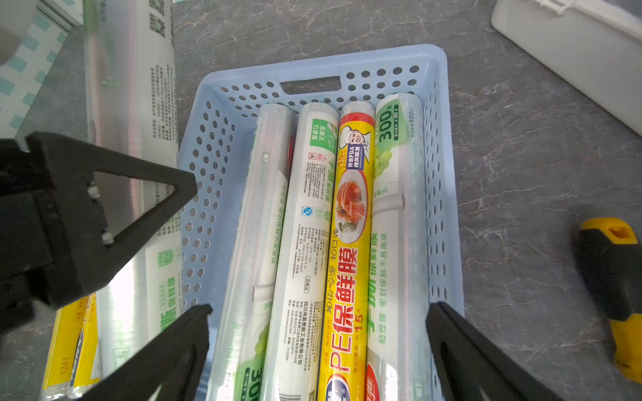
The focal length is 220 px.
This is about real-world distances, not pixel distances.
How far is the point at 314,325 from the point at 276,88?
0.769ft

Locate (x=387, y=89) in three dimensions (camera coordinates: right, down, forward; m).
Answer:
(0.075, -0.104, 0.237)

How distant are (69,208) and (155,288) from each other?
0.235 ft

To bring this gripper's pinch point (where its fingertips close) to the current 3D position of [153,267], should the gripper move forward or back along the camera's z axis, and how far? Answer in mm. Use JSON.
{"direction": "forward", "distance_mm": 48}

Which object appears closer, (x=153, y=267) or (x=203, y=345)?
(x=203, y=345)

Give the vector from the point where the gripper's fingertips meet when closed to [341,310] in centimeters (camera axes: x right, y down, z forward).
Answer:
(2.1, 4.4, 10.1)

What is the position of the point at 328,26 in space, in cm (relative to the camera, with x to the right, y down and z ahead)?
(2.0, -24.6, 35.2)

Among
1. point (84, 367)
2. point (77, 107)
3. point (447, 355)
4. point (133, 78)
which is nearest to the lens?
point (447, 355)

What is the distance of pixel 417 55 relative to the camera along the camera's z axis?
7.94 inches

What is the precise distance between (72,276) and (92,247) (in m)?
0.01

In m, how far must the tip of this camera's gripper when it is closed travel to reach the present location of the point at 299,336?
0.12

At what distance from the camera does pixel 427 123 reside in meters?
0.22

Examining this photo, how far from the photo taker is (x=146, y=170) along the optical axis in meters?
0.13

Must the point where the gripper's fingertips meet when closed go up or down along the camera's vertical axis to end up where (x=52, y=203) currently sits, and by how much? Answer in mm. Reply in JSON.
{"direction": "up", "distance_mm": 47}

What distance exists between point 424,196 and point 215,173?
23.8 cm

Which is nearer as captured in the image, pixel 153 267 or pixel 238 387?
pixel 153 267

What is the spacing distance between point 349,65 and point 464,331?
8.51 inches

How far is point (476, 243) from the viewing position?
21.8 centimetres

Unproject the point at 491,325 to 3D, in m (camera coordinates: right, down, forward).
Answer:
(0.154, 0.107, 0.197)

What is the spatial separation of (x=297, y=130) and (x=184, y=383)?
0.23 m

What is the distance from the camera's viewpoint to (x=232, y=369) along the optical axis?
0.652 feet

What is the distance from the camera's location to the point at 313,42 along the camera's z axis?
350 mm

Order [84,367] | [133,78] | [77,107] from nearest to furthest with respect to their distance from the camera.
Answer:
[133,78] → [84,367] → [77,107]

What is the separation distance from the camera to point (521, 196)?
0.720 ft

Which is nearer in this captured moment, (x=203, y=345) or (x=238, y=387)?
(x=203, y=345)

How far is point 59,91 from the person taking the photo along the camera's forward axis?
50.3 cm

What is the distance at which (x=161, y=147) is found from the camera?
14.8 centimetres
